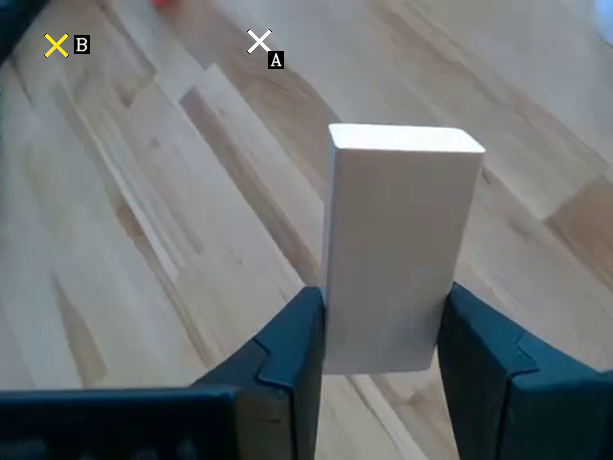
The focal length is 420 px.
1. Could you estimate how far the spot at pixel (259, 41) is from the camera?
The spot at pixel (259, 41) sits about 319 millimeters away.
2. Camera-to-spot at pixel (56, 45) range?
Approximately 433 millimeters.
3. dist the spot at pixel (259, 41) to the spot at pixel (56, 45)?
My estimate is 247 millimeters.
